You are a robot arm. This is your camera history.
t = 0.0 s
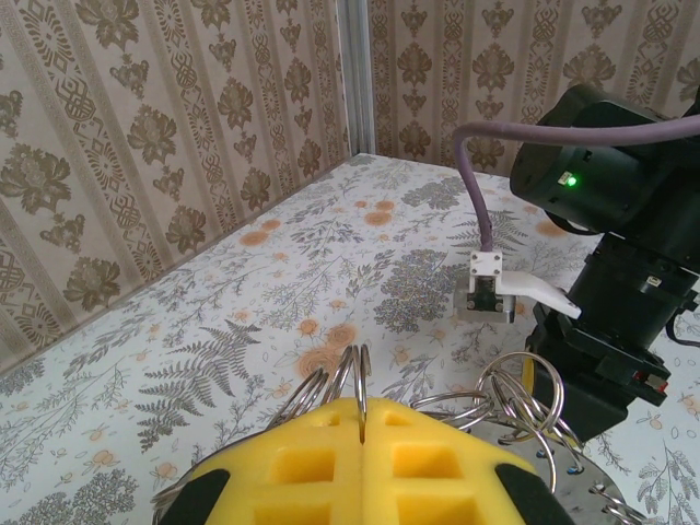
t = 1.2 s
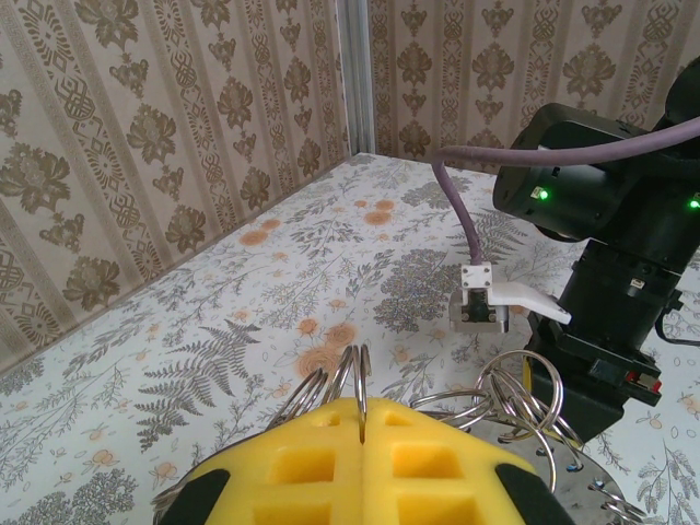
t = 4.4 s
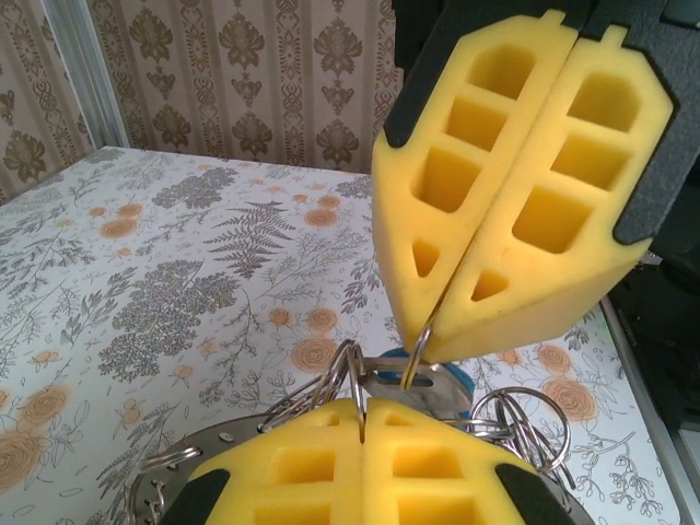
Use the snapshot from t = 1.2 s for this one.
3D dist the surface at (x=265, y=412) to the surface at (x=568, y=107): 32.5 cm
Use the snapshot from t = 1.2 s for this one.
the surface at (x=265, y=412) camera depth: 36.8 cm
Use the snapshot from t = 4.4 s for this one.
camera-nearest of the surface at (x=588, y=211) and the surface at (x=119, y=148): The surface at (x=588, y=211)
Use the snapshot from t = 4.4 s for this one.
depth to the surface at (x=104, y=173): 61.3 cm
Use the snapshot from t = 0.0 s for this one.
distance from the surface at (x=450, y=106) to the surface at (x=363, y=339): 51.1 cm
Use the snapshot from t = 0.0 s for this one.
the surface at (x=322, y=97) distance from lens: 77.9 cm
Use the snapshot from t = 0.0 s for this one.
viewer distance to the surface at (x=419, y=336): 42.8 cm
